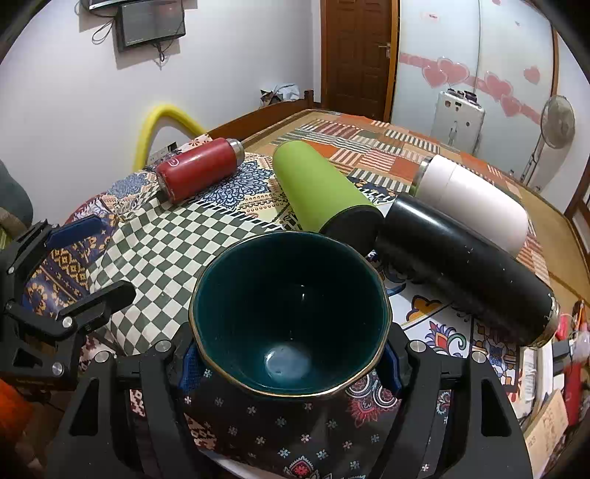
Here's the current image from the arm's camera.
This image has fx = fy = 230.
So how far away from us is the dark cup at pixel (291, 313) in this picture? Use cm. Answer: It's roughly 12.4 centimetres from the lens.
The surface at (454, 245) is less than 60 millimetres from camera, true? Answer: No
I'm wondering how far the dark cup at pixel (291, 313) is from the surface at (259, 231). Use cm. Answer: I get 12.8 centimetres.
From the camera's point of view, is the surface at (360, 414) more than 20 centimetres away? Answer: No
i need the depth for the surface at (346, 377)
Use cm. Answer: Depth: 6.0 centimetres.
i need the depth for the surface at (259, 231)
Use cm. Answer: Around 23.7 centimetres.
